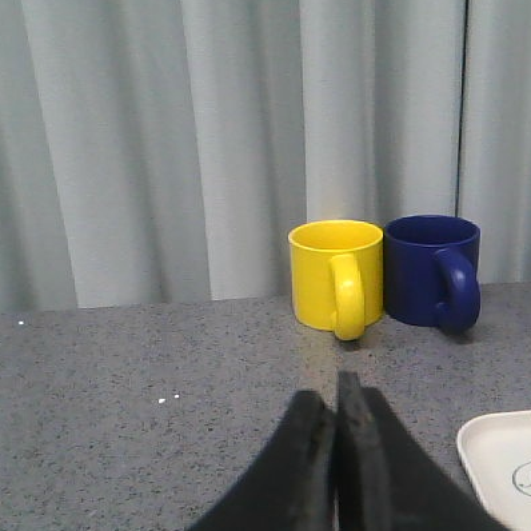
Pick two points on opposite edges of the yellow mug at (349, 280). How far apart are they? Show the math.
Real size ≈ 8.3 cm
Endpoints: (292, 280), (382, 280)
Apparent size = 382 − 292 = 90 px
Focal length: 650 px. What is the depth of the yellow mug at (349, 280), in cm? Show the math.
Depth = focal length × real size ÷ apparent size = 650 × 8.3 ÷ 90 = 59.9 cm
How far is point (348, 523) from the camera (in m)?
0.100
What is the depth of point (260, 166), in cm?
64.0
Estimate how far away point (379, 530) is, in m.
0.078
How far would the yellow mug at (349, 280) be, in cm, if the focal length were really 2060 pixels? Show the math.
Depth = focal length × real size ÷ apparent size = 2060 × 8.3 ÷ 90 = 190.0 cm
